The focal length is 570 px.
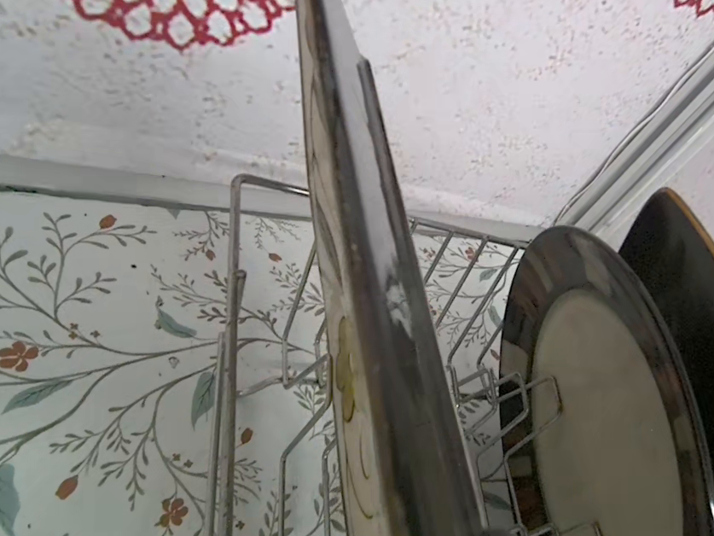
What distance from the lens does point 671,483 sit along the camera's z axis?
8.42 inches

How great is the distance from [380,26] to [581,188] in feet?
1.064

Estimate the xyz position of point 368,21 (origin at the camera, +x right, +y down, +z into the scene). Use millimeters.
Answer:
(11, -160, 395)

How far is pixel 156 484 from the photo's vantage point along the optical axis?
31.4 centimetres

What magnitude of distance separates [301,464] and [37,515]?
0.123 m

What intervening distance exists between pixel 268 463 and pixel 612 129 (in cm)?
44.0

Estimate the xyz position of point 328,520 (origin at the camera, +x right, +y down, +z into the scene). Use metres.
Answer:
(-0.011, 0.131, 0.333)

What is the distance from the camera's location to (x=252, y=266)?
413mm

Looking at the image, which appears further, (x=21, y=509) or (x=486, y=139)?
(x=486, y=139)

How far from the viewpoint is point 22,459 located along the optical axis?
0.299 m

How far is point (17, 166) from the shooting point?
402 millimetres

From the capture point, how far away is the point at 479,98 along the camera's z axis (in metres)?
0.473

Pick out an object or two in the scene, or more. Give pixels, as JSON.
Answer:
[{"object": "flower-painted plate", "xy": [354, 235]}]

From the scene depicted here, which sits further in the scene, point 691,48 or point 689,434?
point 691,48

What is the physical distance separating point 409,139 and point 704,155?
29.9 cm

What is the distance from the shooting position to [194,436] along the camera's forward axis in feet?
1.097

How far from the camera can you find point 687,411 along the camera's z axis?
0.192 m

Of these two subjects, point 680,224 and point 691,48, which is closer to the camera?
point 680,224
